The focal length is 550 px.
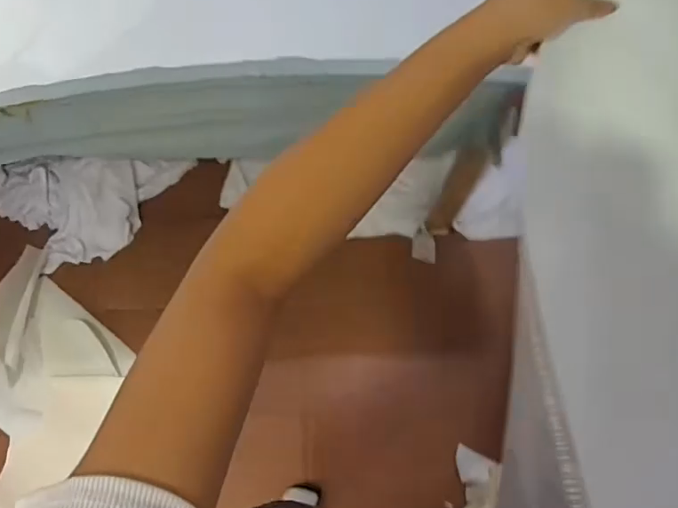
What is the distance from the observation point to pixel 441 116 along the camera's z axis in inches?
12.50

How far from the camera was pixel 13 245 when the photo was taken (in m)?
1.542

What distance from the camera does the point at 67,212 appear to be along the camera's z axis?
156.6cm

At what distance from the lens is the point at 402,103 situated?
0.309 metres

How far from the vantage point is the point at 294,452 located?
4.506ft
